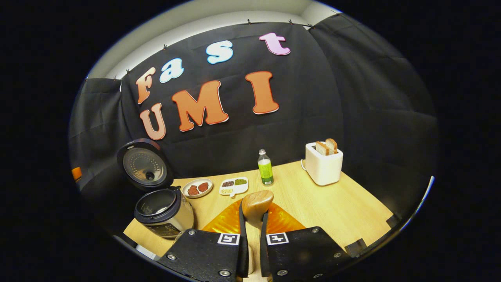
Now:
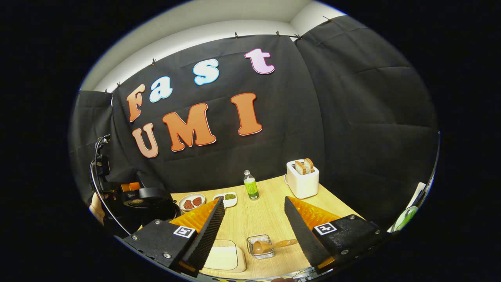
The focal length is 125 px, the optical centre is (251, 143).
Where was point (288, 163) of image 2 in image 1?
[307, 145]
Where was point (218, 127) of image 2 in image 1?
[231, 105]
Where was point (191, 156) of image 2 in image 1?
[201, 136]
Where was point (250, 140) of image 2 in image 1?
[266, 120]
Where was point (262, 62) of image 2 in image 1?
[277, 44]
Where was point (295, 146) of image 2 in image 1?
[313, 129]
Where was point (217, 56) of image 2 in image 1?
[231, 39]
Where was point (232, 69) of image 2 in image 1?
[247, 50]
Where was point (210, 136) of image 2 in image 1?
[222, 114]
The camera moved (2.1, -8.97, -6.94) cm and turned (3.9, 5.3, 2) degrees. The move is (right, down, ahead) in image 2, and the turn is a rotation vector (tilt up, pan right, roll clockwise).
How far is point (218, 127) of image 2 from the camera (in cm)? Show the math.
In image 1: (231, 105)
Lens distortion: too large to triangulate
Depth ≈ 81.8 cm
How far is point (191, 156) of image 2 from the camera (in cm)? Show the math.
In image 1: (201, 136)
Lens distortion: too large to triangulate
Depth ≈ 84.6 cm
